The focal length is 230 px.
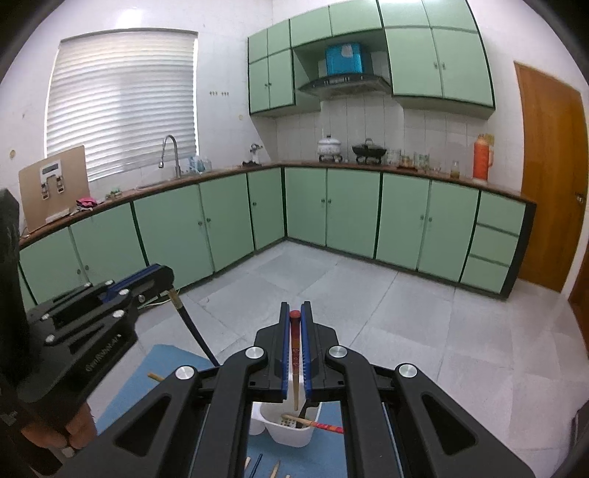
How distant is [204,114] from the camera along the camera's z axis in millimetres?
1741

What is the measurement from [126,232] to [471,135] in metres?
2.653

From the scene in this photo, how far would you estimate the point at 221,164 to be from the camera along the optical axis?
81.24 inches

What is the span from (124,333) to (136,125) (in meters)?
1.997

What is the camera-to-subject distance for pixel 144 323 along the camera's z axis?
3.824ft

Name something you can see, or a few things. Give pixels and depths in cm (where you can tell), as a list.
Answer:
- red chopstick (295, 353)
- blue mat (166, 359): 40.9 cm
- red-ended chopstick (324, 425): 16.7 cm
- grey tiled floor (405, 313): 122.4 cm

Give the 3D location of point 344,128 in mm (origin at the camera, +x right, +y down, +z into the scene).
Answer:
(501, -1233, 2019)

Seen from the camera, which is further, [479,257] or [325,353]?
[479,257]

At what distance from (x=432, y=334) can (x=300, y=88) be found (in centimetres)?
213.9

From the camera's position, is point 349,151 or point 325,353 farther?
point 349,151

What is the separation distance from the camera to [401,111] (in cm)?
159.9

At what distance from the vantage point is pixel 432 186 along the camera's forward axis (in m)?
1.262

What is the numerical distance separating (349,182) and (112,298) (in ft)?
5.686

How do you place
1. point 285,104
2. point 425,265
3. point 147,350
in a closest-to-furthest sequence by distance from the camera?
point 147,350 → point 425,265 → point 285,104

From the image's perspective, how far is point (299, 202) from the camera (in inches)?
80.44

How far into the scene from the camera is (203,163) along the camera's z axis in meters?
1.855

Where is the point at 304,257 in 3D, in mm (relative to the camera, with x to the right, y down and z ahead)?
(84, 60, 1963)

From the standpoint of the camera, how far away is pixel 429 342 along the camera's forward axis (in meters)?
0.981
